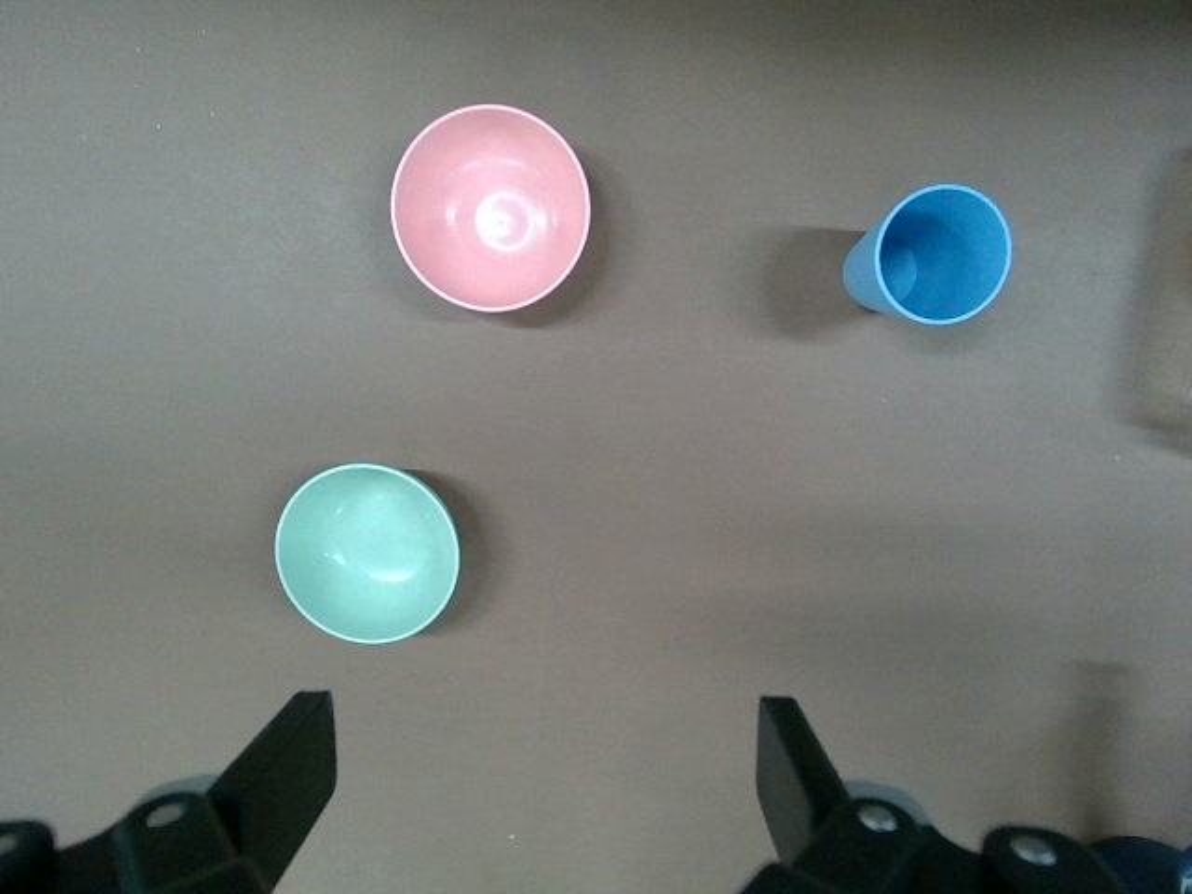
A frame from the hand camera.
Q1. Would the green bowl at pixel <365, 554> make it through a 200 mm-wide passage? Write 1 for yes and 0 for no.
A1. 1

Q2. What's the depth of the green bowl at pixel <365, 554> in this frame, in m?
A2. 0.571 m

